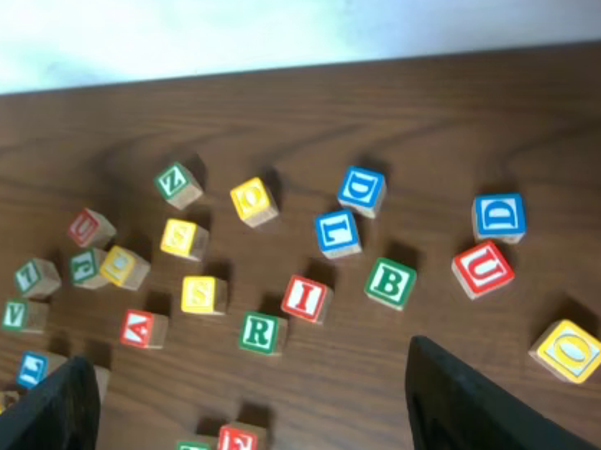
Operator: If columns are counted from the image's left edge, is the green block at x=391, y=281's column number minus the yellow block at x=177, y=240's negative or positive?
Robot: positive
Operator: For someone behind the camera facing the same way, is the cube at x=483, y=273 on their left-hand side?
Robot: no
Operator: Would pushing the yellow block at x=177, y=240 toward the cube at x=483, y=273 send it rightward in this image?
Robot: yes
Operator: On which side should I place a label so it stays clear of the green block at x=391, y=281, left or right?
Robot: left
